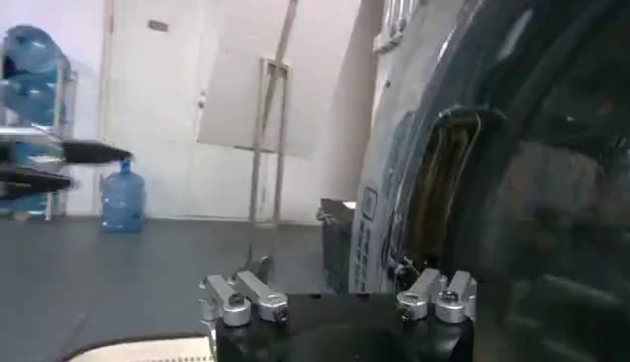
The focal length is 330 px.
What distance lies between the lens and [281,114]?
1.49 metres

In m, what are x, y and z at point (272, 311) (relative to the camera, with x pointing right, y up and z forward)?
(-0.018, -0.048, 0.127)

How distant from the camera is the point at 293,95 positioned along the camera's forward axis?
1.49m

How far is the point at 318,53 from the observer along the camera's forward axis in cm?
147.7

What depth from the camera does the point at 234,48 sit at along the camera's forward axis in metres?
1.31

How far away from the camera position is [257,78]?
1388 millimetres

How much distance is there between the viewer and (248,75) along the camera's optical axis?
1367 mm

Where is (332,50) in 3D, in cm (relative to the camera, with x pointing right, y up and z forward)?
(6.2, 63.0, 150.0)

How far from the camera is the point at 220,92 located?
1337mm

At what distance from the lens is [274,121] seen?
1.49 metres

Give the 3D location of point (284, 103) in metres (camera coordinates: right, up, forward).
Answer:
(-0.153, 0.379, 1.480)

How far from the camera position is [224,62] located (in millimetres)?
1306
